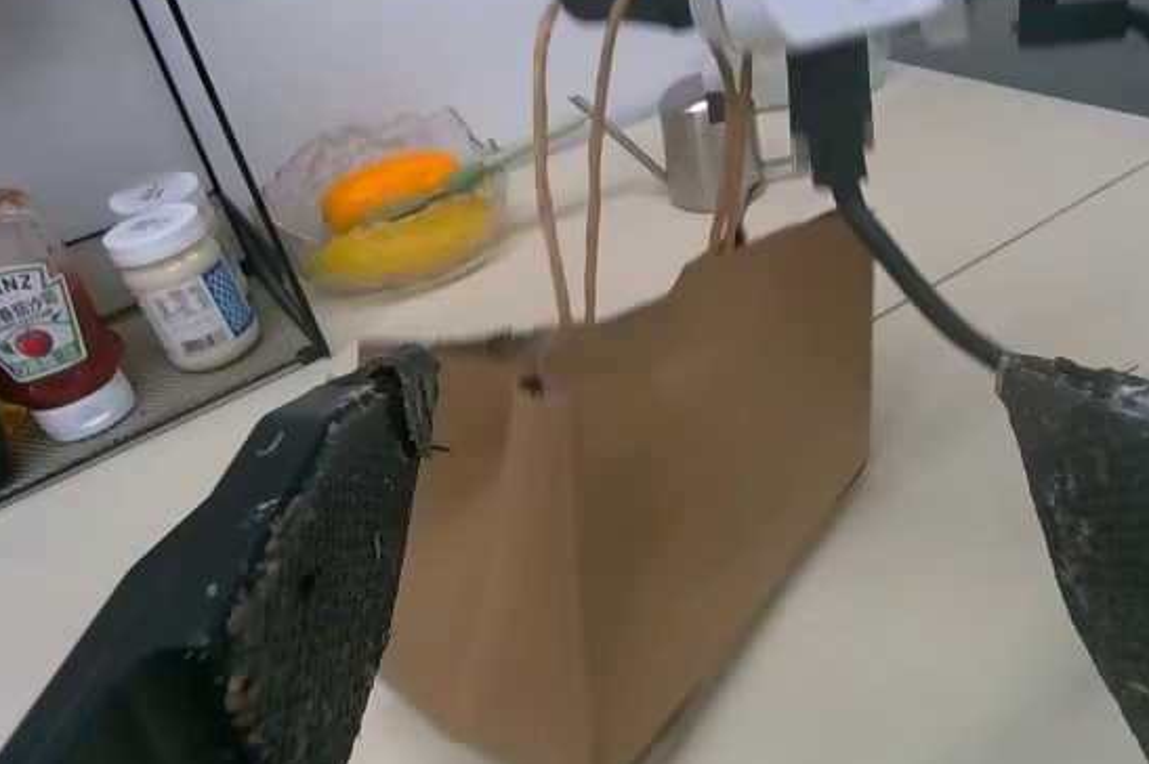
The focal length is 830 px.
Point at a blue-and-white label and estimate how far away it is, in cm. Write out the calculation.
Position in the image: (198, 288)
Endpoints: (186, 281), (216, 348)
Span in pixels = sqrt((216 - 186)**2 + (348 - 281)**2) = 73 px
Actual span ~ 4.6 cm
Distance = focal length * actual span / span in pixels = 830 * 4.6 / 73 = 52.3 cm
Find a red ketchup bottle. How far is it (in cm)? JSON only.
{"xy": [32, 353], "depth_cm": 45.6}
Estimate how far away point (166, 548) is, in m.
0.063
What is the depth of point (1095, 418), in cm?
8.0
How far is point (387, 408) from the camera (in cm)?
8.8
